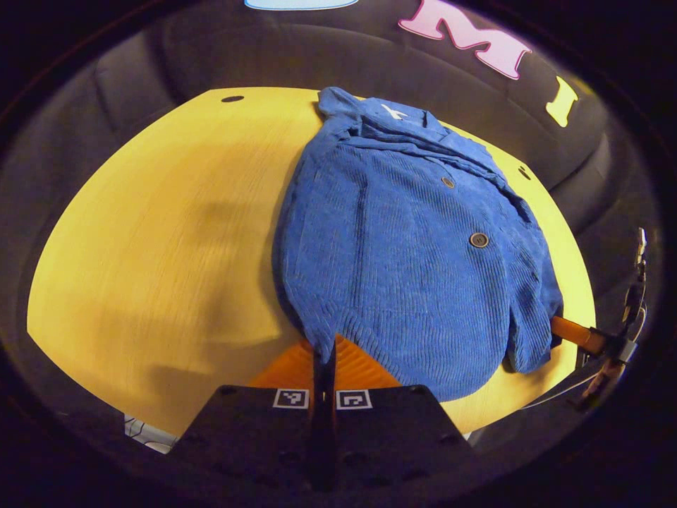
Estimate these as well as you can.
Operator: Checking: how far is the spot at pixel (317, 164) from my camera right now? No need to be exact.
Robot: 23 cm
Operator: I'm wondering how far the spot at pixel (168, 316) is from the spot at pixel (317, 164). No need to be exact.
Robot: 22 cm
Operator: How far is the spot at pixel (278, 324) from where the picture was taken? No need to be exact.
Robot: 15 cm
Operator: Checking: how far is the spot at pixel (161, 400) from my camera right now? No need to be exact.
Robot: 9 cm
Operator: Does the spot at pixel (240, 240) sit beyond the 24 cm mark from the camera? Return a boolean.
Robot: false
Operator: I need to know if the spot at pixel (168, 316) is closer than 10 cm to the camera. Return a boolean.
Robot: false
